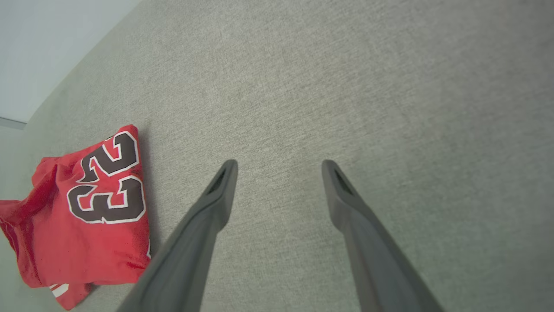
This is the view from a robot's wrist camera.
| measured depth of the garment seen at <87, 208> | 0.193 metres. |
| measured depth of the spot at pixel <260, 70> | 0.178 metres. |
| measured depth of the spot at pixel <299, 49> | 0.167 metres. |
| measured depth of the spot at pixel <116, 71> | 0.299 metres. |
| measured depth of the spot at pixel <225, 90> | 0.190 metres. |
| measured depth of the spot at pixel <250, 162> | 0.168 metres. |
